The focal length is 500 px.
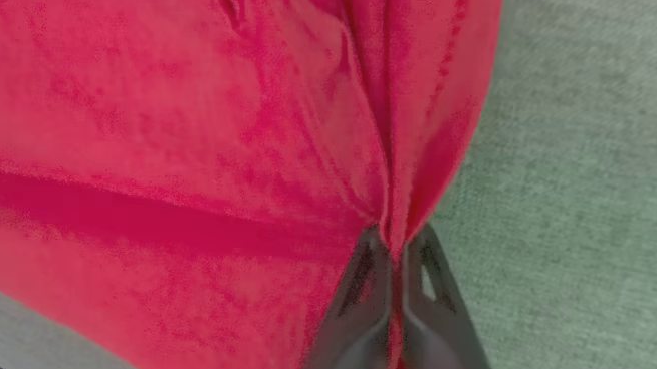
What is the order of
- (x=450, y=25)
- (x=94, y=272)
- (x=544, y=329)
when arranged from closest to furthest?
1. (x=450, y=25)
2. (x=544, y=329)
3. (x=94, y=272)

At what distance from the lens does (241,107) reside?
11.1 centimetres

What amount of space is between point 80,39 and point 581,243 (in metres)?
0.124

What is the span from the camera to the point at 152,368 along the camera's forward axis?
15.7cm

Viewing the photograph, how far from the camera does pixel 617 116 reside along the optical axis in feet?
0.312

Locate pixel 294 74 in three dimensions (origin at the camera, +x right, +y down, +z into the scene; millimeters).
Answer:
(-7, -23, 104)

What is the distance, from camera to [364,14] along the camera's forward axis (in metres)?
0.095

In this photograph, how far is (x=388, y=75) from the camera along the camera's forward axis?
0.095m

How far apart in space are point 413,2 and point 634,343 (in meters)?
0.093

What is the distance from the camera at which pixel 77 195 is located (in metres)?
0.146

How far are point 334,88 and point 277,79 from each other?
0.54 inches

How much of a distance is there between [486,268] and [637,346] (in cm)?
3.9

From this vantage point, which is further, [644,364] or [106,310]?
[106,310]

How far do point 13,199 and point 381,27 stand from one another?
12.4 cm

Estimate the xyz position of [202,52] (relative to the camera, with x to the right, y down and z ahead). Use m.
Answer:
(-0.027, -0.029, 0.111)

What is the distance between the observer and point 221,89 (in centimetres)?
11.1

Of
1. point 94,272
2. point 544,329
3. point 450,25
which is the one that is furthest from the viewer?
point 94,272

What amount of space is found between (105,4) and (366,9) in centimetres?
6.2

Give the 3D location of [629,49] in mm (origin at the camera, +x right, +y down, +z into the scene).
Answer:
(59, -26, 90)

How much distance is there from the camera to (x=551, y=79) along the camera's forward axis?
3.80 inches

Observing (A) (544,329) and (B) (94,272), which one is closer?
(A) (544,329)

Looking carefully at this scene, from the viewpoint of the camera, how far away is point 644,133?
0.310ft

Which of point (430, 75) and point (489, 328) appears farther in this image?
point (489, 328)
